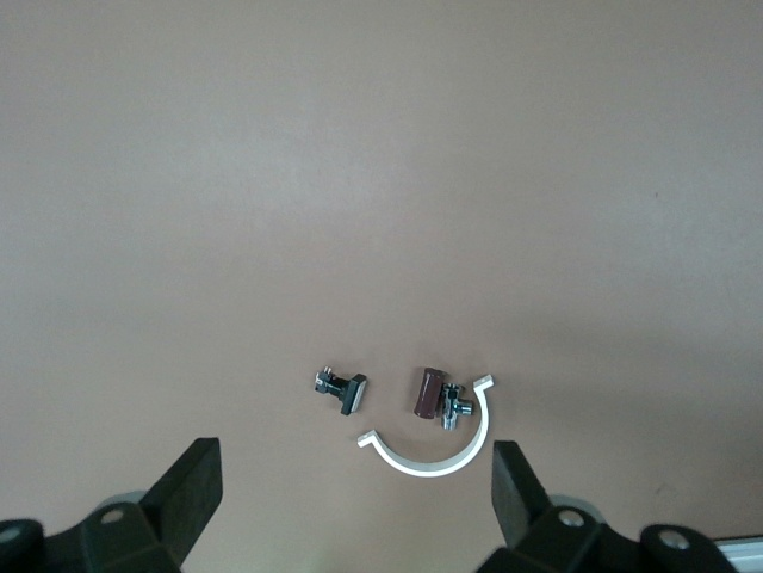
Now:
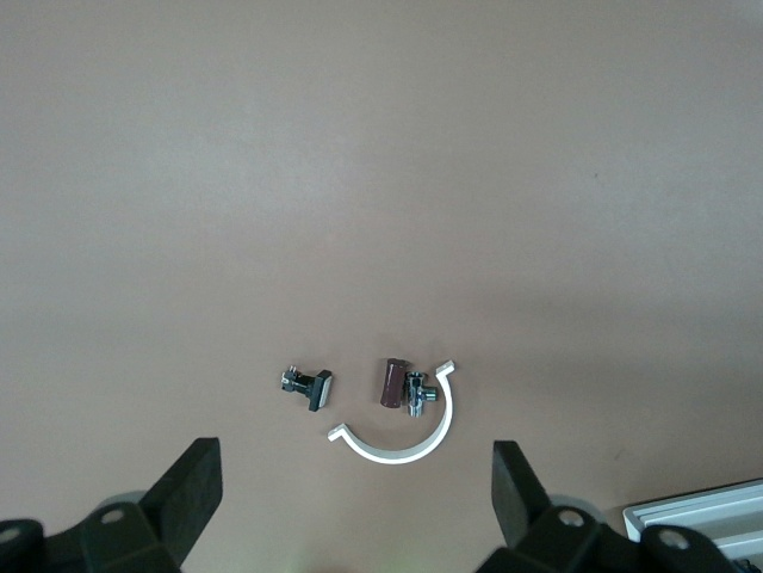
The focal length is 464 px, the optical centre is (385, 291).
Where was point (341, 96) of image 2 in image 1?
[398, 98]
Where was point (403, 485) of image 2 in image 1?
[430, 499]
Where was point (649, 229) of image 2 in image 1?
[709, 254]
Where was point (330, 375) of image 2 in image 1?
[365, 379]
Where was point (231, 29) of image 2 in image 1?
[294, 26]
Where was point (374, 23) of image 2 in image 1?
[438, 27]
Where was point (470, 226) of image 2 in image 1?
[520, 238]
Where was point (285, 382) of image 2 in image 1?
[319, 383]
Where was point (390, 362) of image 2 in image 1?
[427, 371]
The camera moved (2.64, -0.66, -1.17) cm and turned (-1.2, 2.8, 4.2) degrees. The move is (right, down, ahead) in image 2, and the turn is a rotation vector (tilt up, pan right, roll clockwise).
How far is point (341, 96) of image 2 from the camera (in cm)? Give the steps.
In image 1: (398, 98)
Lens distortion: small
Without the rotation = (398, 98) rotated by (1.2, -2.8, -4.2) degrees = (361, 87)
Disparity in x = 361 - 341 = 20 px
Pixels from centre = 361 - 385 = -24 px
Depth = (focal length * move right - pixels from centre * move ahead) / disparity = (464 * 2.64 - (-24) * (-1.17)) / 20 = (1224.96 - 28.08) / 20 = 1196.88 / 20 = 59.8 cm
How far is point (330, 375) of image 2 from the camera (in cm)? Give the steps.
In image 1: (365, 379)
Lens distortion: small
Without the rotation = (365, 379) rotated by (1.2, -2.8, -4.2) degrees = (349, 371)
Disparity in x = 349 - 330 = 19 px
Pixels from centre = 349 - 385 = -36 px
Depth = (focal length * move right - pixels from centre * move ahead) / disparity = (464 * 2.64 - (-36) * (-1.17)) / 19 = (1224.96 - 42.12) / 19 = 1182.84 / 19 = 62.3 cm
